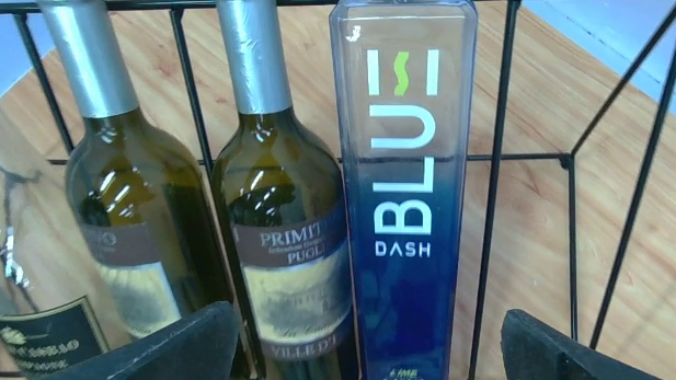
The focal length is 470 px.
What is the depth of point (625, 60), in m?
0.446
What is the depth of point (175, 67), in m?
0.462
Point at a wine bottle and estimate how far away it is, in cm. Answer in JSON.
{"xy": [139, 199], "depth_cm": 25.4}
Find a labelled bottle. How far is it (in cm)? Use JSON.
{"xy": [23, 263], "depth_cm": 27.9}
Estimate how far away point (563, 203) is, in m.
0.412
